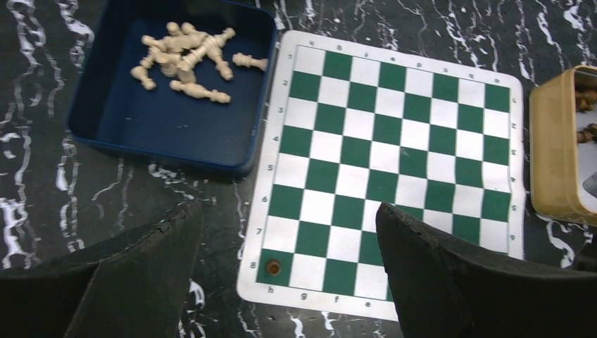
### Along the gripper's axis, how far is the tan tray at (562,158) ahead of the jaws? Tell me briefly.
Something like 153 millimetres.

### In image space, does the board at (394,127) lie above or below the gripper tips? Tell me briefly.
In the photo, the board at (394,127) is above the gripper tips.

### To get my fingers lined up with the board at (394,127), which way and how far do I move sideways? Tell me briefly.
Just about 130 millimetres to the right.

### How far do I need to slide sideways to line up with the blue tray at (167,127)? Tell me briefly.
Just about 144 millimetres to the left.

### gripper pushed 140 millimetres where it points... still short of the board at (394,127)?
yes

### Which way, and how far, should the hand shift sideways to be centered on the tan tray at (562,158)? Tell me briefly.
Close to 316 millimetres to the right.

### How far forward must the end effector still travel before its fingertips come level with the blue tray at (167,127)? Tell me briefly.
Close to 184 millimetres.

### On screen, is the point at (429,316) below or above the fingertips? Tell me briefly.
In the photo, the point at (429,316) is below the fingertips.

